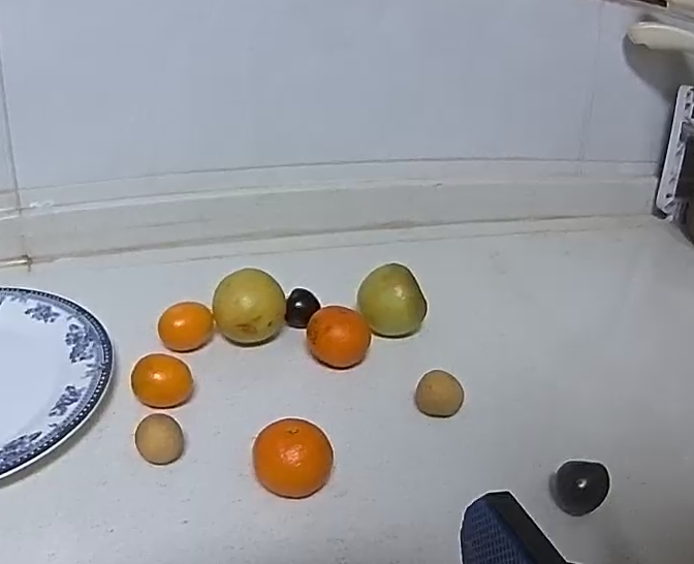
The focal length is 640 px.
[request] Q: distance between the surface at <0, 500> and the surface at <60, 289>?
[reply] The distance is about 8.8 in.
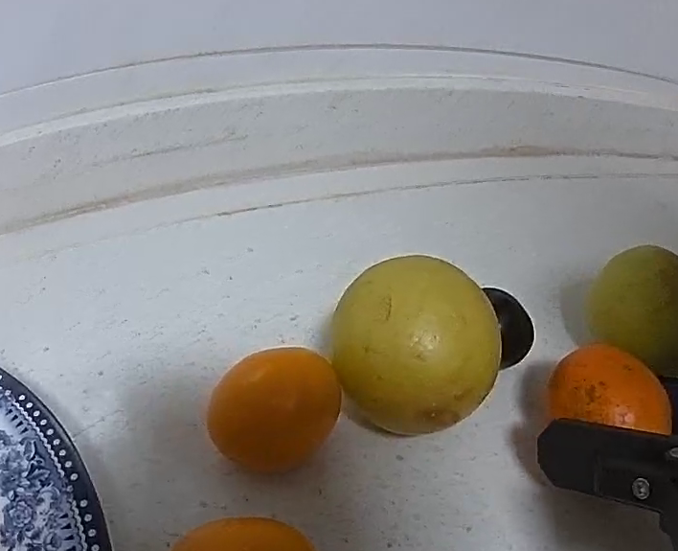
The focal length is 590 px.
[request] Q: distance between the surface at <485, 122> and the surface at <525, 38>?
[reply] The distance is about 2.5 in.
